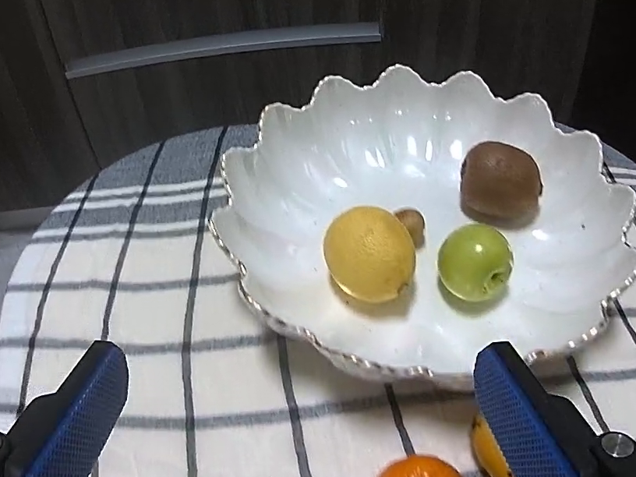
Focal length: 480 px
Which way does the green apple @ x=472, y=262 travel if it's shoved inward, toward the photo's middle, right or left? left
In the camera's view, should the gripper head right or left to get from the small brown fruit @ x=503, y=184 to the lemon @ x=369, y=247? left
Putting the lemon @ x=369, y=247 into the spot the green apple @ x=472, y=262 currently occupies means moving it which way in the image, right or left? right
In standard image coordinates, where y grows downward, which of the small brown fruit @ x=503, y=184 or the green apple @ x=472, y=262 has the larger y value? the green apple
